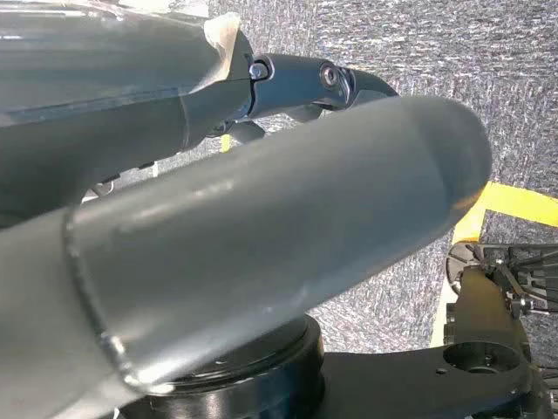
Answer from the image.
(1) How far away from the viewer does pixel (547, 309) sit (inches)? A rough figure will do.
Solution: Roughly 19 in.
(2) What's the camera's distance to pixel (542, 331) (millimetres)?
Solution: I'd say 507 mm.
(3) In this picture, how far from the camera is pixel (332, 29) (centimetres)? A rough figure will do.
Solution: It's roughly 69 cm from the lens.
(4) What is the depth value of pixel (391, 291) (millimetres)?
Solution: The depth is 685 mm.
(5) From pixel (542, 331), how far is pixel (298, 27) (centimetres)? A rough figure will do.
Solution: It's about 69 cm.
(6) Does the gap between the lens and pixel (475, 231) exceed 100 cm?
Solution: no
